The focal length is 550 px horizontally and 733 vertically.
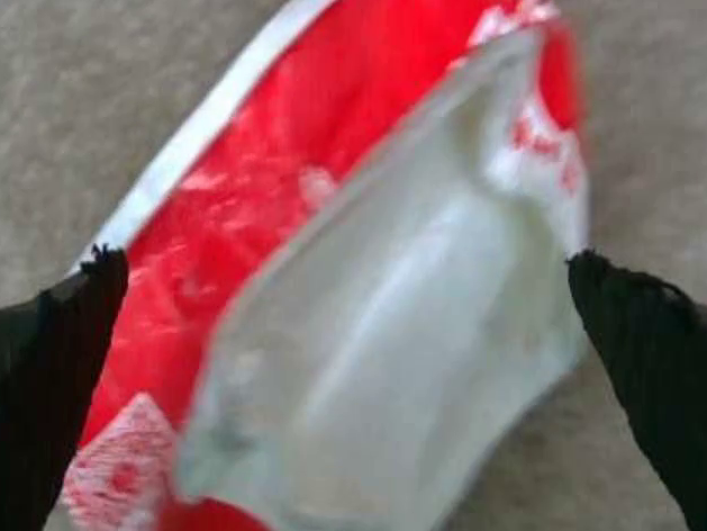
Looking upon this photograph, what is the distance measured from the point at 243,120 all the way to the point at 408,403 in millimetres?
71

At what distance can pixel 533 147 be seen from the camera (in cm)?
12.0

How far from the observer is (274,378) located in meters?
0.106

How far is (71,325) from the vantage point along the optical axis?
0.094 metres

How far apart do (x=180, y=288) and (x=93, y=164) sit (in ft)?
0.147

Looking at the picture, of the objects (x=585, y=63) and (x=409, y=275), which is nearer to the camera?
(x=409, y=275)

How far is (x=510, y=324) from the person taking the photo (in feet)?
0.423

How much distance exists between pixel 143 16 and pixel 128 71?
0.015 m

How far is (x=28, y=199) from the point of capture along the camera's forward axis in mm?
153

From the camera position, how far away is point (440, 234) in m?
0.120

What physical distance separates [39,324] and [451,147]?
8.1 centimetres

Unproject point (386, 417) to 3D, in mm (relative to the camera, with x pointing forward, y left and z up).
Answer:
(119, -7, -25)

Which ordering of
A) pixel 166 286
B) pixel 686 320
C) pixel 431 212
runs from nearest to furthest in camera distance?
1. pixel 686 320
2. pixel 431 212
3. pixel 166 286

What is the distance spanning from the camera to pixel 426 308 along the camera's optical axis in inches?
4.75

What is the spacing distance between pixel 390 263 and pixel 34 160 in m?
0.113

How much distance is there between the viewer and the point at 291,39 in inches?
5.87

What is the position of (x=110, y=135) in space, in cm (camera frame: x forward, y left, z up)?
(15.9, 7.3, 2.9)

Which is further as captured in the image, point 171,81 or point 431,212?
point 171,81

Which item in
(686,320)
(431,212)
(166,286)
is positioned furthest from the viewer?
(166,286)

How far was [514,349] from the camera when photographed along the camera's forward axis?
130mm

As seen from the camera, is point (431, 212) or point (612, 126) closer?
point (431, 212)

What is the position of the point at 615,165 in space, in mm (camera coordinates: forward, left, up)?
(156, -71, 20)

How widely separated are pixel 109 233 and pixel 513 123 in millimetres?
103
